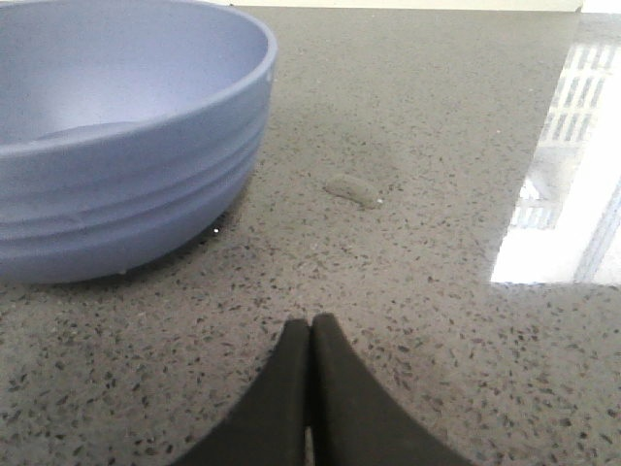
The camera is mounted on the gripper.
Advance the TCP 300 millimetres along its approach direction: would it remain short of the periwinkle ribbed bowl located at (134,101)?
No
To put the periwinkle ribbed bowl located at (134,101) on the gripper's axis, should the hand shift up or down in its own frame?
Up
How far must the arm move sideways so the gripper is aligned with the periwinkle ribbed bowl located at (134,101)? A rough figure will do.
Left by 9 centimetres
